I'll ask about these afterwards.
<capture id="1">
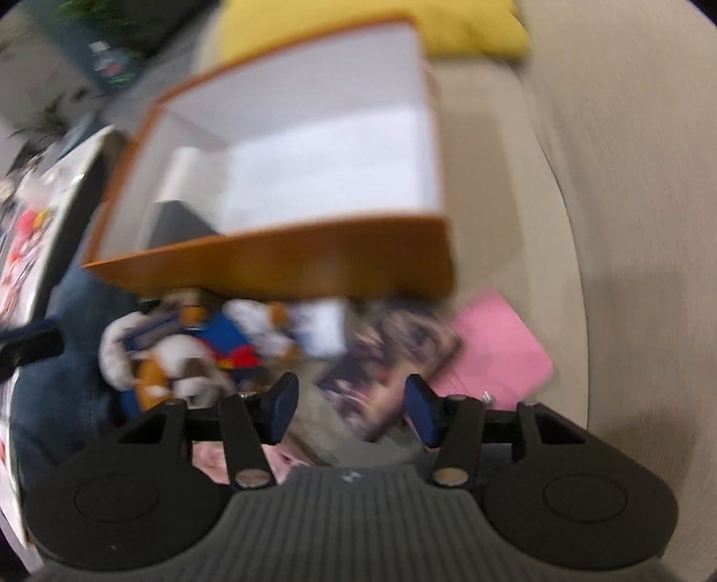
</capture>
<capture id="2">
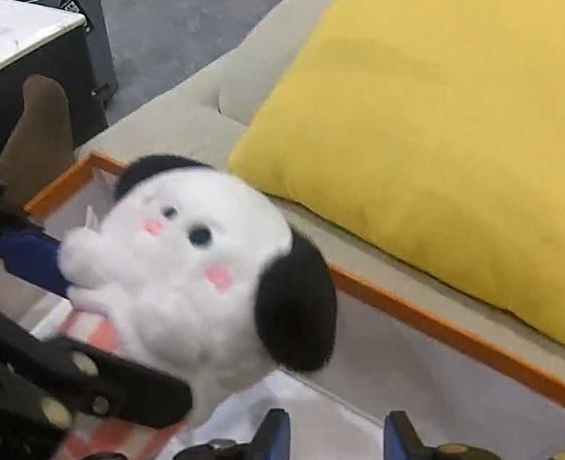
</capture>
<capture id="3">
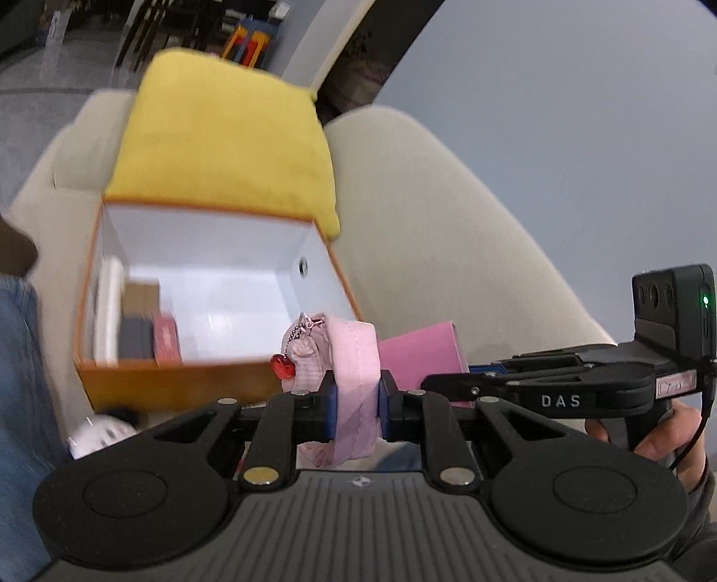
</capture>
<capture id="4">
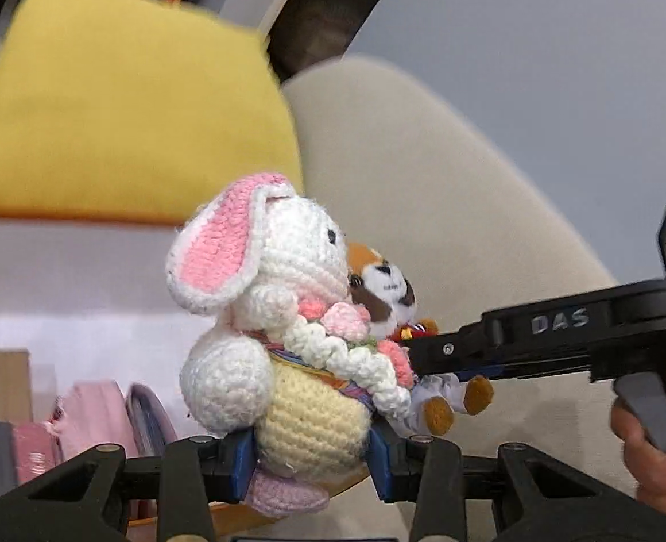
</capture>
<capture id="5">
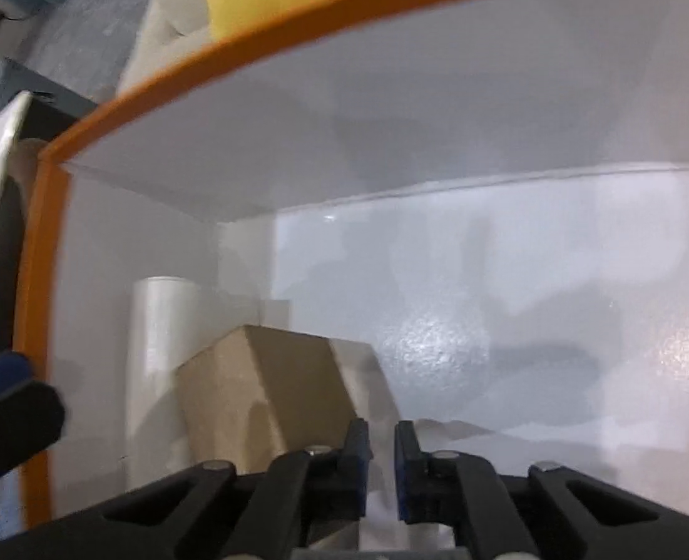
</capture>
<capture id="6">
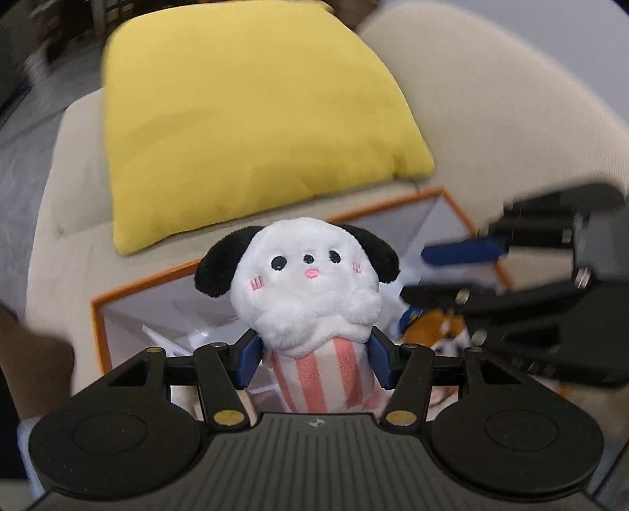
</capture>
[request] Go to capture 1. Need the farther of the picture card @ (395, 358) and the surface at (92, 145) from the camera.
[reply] surface at (92, 145)
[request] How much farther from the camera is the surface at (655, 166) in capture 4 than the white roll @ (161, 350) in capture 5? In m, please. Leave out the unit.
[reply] 0.330
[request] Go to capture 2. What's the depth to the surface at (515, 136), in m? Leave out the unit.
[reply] 0.278
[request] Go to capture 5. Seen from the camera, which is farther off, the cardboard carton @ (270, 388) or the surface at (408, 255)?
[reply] surface at (408, 255)
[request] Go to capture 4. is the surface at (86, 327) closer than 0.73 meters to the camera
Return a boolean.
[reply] true
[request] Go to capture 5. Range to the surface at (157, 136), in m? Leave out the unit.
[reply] 0.141
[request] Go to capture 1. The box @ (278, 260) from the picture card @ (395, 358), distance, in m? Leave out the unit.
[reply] 0.090
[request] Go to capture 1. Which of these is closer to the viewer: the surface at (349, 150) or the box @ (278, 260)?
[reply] box @ (278, 260)
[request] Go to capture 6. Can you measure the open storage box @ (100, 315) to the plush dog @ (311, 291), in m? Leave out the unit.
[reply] 0.159
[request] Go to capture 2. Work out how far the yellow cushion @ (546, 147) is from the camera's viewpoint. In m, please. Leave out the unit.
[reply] 0.269
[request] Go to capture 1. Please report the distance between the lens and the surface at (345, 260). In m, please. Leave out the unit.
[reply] 0.181
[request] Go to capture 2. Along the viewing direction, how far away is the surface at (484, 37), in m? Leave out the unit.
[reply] 0.310
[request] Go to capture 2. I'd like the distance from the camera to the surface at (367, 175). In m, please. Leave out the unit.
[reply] 0.311
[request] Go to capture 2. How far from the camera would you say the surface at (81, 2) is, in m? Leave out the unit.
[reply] 1.176
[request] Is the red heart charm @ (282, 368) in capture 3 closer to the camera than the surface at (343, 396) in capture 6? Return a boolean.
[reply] false
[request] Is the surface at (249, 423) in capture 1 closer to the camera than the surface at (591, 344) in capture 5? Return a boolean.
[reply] true
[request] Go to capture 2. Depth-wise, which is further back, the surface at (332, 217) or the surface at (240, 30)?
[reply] surface at (240, 30)
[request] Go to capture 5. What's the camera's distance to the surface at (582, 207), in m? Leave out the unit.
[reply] 0.153
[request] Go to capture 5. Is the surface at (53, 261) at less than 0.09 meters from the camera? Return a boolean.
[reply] false
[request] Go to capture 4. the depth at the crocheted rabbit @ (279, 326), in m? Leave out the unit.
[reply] 0.120
